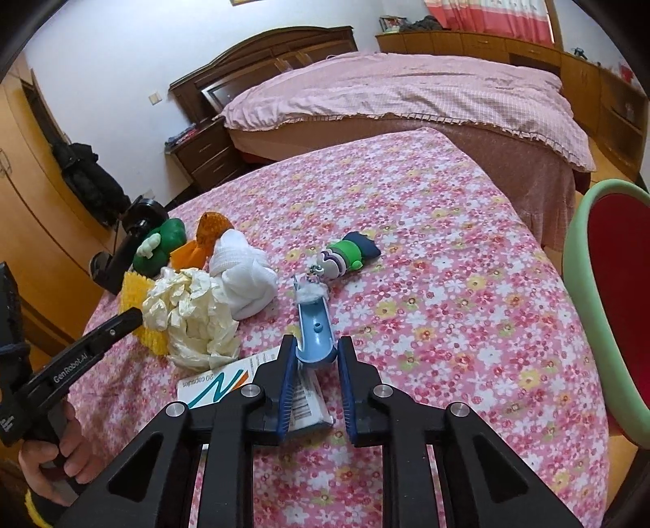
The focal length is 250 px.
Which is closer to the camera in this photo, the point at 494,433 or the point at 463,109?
the point at 494,433

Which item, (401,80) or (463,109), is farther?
(401,80)

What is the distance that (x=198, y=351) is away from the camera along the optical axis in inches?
5.18

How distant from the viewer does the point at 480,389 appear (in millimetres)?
99

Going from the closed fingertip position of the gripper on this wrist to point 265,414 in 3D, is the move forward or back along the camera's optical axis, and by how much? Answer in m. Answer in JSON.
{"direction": "back", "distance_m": 0.059}

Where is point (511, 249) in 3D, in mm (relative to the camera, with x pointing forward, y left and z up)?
(134, -131, 20)

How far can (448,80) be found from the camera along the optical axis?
2.120ft

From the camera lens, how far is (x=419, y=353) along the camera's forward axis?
0.404 ft

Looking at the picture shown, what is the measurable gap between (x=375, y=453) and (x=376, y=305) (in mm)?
86

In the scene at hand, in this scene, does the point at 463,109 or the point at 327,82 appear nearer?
the point at 463,109

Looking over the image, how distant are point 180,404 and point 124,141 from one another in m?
2.12

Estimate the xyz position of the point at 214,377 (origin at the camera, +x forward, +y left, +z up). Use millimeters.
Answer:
(130, 61, -58)

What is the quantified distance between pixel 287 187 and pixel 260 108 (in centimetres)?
129.8

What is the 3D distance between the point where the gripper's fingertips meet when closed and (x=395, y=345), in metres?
0.04

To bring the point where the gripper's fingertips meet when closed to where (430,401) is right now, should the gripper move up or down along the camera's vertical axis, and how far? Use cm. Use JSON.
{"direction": "down", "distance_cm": 2.5}

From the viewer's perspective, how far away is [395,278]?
157mm

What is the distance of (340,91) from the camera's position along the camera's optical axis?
0.84 meters

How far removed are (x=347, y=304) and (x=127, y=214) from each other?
0.38m

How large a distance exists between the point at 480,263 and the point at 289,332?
0.13 metres

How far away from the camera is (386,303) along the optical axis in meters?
0.15

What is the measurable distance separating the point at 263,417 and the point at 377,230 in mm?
158

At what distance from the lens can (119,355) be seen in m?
0.20

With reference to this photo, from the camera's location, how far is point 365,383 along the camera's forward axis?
3.33 inches

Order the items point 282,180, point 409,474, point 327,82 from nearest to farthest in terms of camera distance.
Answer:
point 409,474
point 282,180
point 327,82

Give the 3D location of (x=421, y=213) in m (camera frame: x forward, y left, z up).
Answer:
(0.184, -0.081, 0.052)

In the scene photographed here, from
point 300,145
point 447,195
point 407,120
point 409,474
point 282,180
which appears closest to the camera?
point 409,474

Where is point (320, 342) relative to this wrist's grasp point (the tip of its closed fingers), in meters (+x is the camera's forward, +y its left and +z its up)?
(0.001, 0.001, 0.002)
